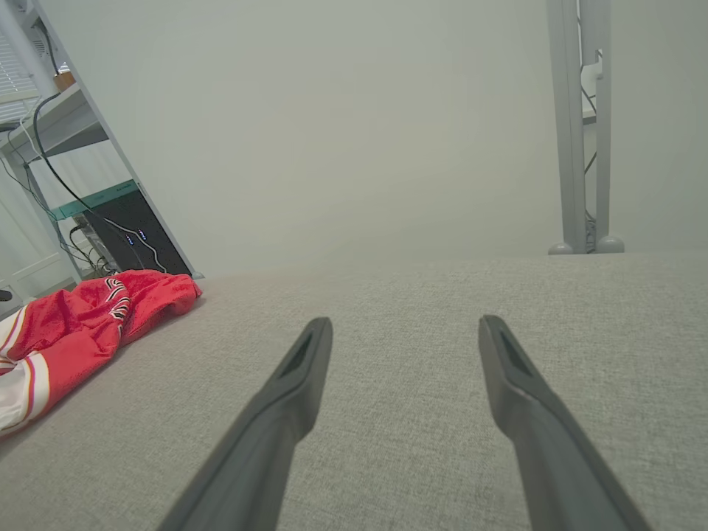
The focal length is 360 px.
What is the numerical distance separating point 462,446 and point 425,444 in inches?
0.68

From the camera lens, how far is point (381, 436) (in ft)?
0.58

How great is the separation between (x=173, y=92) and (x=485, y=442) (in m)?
0.89

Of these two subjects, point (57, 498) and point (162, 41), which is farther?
point (162, 41)

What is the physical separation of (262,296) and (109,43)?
2.469 ft

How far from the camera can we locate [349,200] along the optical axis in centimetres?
72.6

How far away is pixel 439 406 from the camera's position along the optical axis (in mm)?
181

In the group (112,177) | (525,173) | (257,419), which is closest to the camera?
(257,419)

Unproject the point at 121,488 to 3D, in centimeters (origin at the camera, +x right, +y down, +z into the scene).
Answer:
(-13.4, 12.9, 21.2)

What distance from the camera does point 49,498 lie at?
0.755 ft

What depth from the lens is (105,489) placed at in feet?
0.71

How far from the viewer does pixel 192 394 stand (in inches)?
10.72

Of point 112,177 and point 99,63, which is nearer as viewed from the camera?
point 99,63

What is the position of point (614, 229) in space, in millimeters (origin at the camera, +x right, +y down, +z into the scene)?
(404, -58, 521)

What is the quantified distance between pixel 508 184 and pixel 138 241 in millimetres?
1519

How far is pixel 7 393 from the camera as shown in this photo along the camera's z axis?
339mm

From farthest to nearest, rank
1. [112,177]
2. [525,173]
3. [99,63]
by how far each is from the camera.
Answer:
[112,177], [99,63], [525,173]

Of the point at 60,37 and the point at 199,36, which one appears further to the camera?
the point at 60,37

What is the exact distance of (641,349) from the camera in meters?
0.17

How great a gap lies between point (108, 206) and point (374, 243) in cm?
128.1

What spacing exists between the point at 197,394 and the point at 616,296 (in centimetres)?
30.0

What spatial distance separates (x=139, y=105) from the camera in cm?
87.2

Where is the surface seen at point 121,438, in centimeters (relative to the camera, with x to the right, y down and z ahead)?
(-15.9, 11.8, 25.5)
